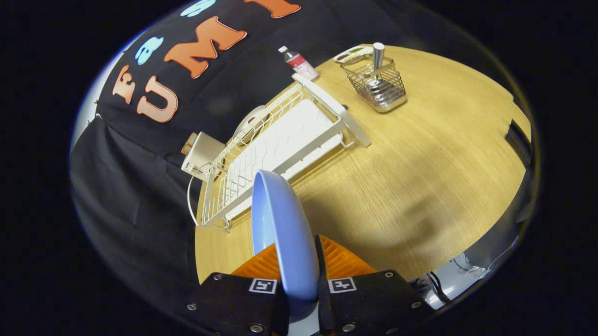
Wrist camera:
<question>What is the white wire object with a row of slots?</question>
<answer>A dish rack</answer>
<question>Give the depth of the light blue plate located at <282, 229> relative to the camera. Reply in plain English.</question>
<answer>By my estimate, the light blue plate located at <282, 229> is 3.6 in from the camera.</answer>
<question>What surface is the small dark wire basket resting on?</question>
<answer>A light wooden table</answer>
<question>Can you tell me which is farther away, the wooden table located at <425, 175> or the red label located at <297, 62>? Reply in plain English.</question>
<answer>In this photo, of the wooden table located at <425, 175> and the red label located at <297, 62>, the more distant one is the red label.</answer>
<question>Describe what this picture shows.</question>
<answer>A gripper with orange fingers holds a blue dish near a white dish rack, with a bottle and a small wire basket further back and large letters on a dark cloth.</answer>
